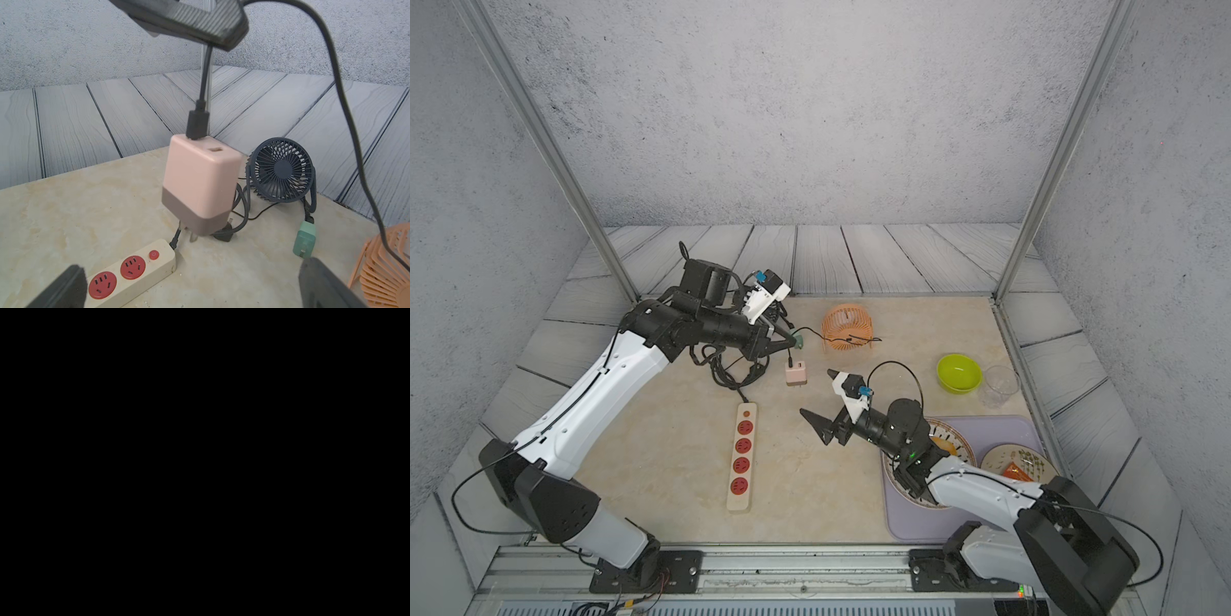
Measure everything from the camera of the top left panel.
if the hand moves 30 cm straight ahead, does it still fall short of the cream power strip at (129, 272)
Return a boolean.
False
Tool tip moves 20 cm along its heading. Still short of the dark blue fan at (280, 169) afterwards? Return a boolean.
True
How far sideways must you move the gripper to be aligned with the cream power strip at (129, 272)?
Approximately 7.8 cm to the left.
Under 40 cm from my fingertips to the green adapter at (305, 240)? Return a boolean.
True
how much do we shift the wrist sideways to center the fingers on the dark blue fan at (280, 169)
I'd say 19.6 cm to the right.
As viewed from the wrist camera, by how much is the cream power strip at (129, 272) above or below the gripper's line?
19.7 cm down.
